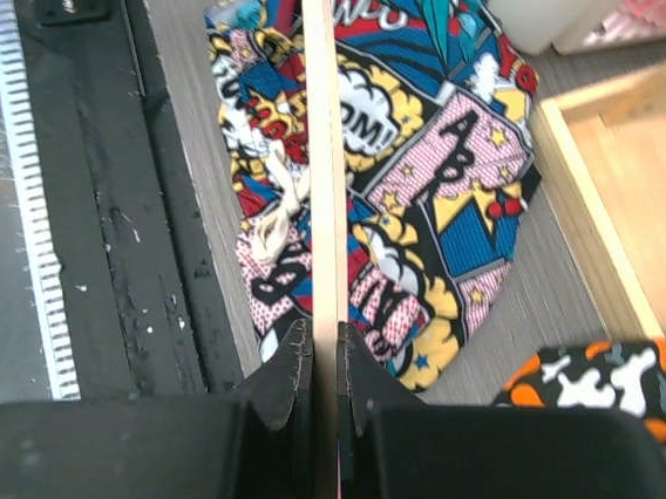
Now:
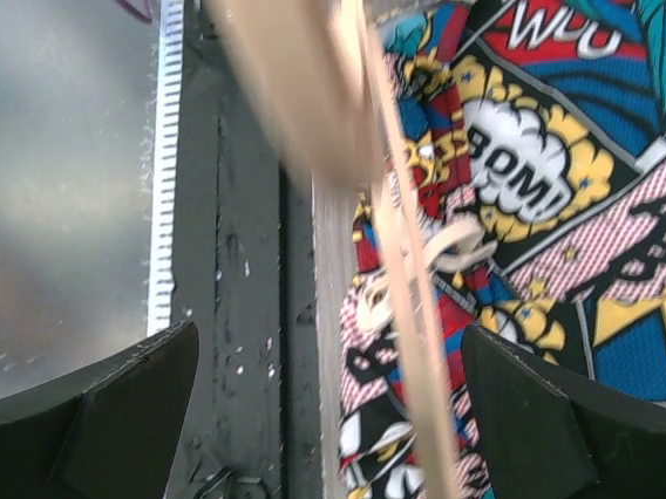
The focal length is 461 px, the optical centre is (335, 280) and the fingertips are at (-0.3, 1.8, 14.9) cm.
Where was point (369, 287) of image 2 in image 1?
[259, 225]
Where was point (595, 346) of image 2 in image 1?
[438, 233]
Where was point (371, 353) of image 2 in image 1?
[272, 279]
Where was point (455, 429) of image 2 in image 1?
[355, 315]
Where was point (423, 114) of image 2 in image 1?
[276, 75]
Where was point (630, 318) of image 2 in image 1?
[455, 208]
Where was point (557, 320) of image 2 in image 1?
[408, 222]
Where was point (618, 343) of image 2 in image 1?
[452, 228]
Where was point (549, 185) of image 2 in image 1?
[380, 125]
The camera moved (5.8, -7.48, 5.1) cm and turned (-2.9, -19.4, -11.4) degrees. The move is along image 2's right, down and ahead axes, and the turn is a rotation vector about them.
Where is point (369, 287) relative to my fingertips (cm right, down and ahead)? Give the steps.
Same point in image 1: (259, 225)
Lens distortion: small
Without the rotation = (259, 225) rotated by (2.9, 19.4, 11.4) degrees = (431, 202)
Parallax in y = 202 - 287 = -85 px
Pixels from centre = 202 - 280 = -78 px
Depth = (focal length · move down - pixels from centre · move ahead) / parallax = (461 · (-7.48) - (-78) · 5.1) / (-85) = (-3448.28 - (-397.8)) / (-85) = -3050.48 / (-85) = 35.9 cm
Right of the camera = (x - centre x) · depth / focal length = (369 - 335) · 35.9 / 461 = 2.6 cm
Down from the camera = (y - centre y) · depth / focal length = (287 - 280) · 35.9 / 461 = 0.5 cm
From the fingertips = (right, down, depth) - fingertips = (2.6, 0.5, 35.9) - (-0.3, 1.8, 14.9) = (2.9, -1.3, 21.0) cm
Between the fingers? no
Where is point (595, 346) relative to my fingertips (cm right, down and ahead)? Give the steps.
Same point in image 1: (438, 233)
Lens distortion: small
Without the rotation = (438, 233) rotated by (2.9, 19.4, 11.4) degrees = (635, 242)
Parallax in y = 242 - 346 = -104 px
Pixels from centre = 242 - 280 = -38 px
Depth = (focal length · move down - pixels from centre · move ahead) / parallax = (461 · (-7.48) - (-38) · 5.1) / (-104) = (-3448.28 - (-193.8)) / (-104) = -3254.48 / (-104) = 31.3 cm
Right of the camera = (x - centre x) · depth / focal length = (595 - 335) · 31.3 / 461 = 17.7 cm
Down from the camera = (y - centre y) · depth / focal length = (346 - 280) · 31.3 / 461 = 4.5 cm
From the fingertips = (right, down, depth) - fingertips = (17.7, 4.5, 31.3) - (-0.3, 1.8, 14.9) = (18.0, 2.7, 16.4) cm
Between the fingers? no
